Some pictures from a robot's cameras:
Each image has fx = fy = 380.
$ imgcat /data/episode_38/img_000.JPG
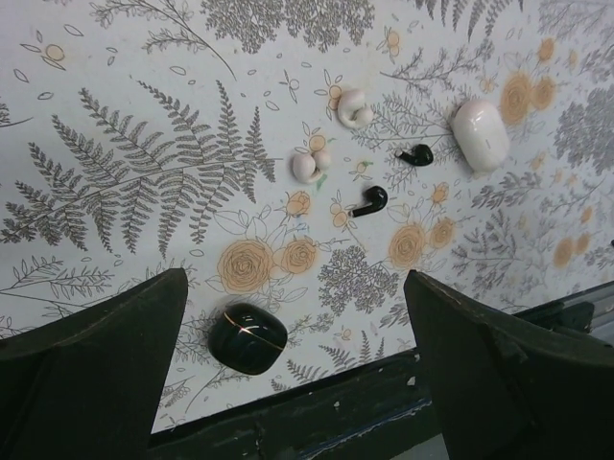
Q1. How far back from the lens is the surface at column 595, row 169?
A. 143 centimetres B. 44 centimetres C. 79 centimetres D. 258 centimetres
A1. B.

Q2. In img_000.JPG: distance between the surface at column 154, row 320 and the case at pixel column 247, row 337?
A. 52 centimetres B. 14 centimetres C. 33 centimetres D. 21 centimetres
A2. B.

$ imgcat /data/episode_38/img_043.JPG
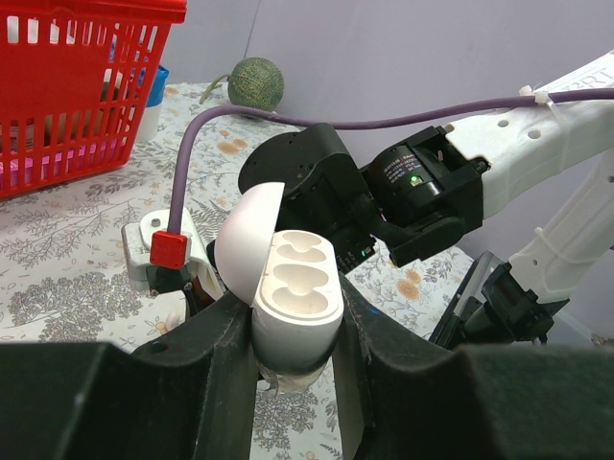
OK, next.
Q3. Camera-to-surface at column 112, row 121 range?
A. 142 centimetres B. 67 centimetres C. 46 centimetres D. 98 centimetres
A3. C.

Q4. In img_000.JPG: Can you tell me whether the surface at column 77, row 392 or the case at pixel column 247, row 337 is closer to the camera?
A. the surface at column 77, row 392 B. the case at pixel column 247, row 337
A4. A.

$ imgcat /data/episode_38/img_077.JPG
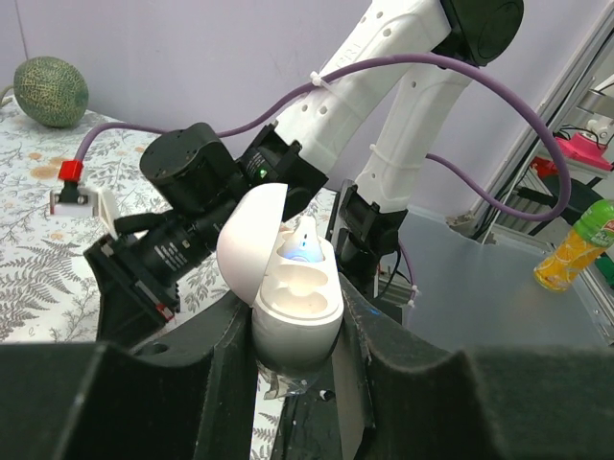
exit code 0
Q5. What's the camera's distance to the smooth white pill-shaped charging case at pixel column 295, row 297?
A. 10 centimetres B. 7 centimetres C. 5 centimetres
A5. A.

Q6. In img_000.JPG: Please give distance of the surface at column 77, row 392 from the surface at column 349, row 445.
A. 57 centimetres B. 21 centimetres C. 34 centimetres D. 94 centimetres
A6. C.

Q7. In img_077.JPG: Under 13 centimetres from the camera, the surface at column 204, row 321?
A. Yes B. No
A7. A.

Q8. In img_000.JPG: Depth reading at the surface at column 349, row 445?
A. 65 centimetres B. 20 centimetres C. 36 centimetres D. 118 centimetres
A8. C.

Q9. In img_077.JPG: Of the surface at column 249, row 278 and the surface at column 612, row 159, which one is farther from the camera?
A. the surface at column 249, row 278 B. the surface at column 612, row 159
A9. B.

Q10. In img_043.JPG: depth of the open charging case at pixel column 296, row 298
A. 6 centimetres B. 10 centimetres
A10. B.

